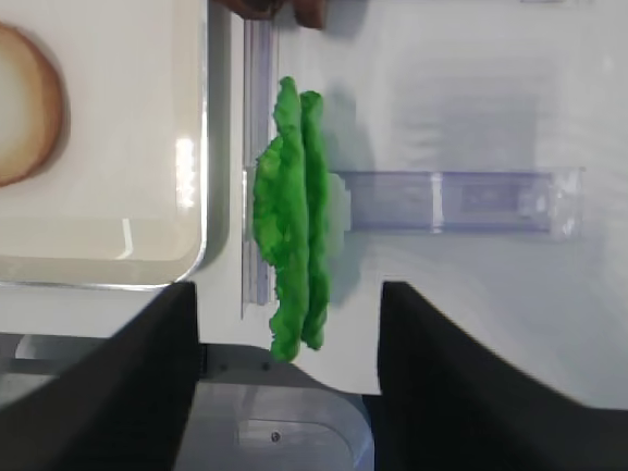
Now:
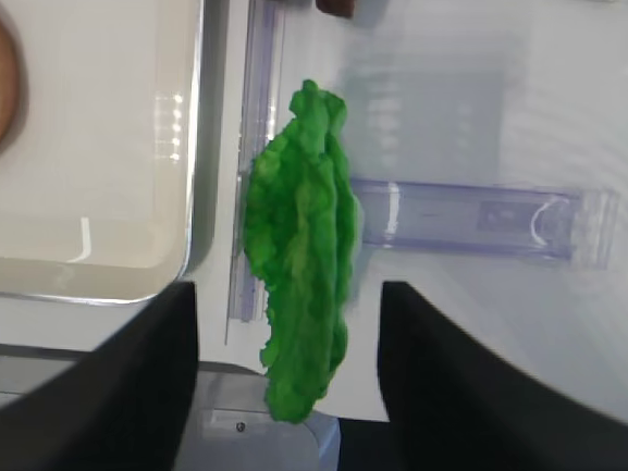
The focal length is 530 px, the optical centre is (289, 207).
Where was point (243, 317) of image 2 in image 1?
[258, 301]
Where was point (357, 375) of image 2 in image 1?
[363, 352]
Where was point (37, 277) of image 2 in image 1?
[80, 271]
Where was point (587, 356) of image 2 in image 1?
[577, 325]
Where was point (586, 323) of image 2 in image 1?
[572, 294]
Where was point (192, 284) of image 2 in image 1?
on the gripper
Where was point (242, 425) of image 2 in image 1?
[276, 435]
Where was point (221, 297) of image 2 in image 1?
[237, 284]
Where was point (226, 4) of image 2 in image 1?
[229, 30]
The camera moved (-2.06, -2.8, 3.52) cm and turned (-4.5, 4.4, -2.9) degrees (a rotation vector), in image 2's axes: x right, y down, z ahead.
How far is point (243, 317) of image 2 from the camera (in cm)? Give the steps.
Match in image 1: (258, 301)
Lens distortion: small
With the camera's turn undone = (258, 301) rotated by (4.5, -4.4, 2.9) degrees = (214, 256)
Parallax in y = 256 - 317 = -61 px
Pixels from centre = 256 - 207 = 49 px
Depth = (focal length * move down - pixels from centre * move ahead) / parallax = (530 * (-2.8) - 49 * 3.52) / (-61) = (-1484 - 172.48) / (-61) = -1656.48 / (-61) = 27.2 cm
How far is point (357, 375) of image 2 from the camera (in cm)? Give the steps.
Match in image 1: (363, 352)
Lens distortion: small
With the camera's turn undone = (363, 352) rotated by (4.5, -4.4, 2.9) degrees = (315, 310)
Parallax in y = 310 - 375 = -65 px
Pixels from centre = 310 - 207 = 103 px
Depth = (focal length * move down - pixels from centre * move ahead) / parallax = (530 * (-2.8) - 103 * 3.52) / (-65) = (-1484 - 362.56) / (-65) = -1846.56 / (-65) = 28.4 cm
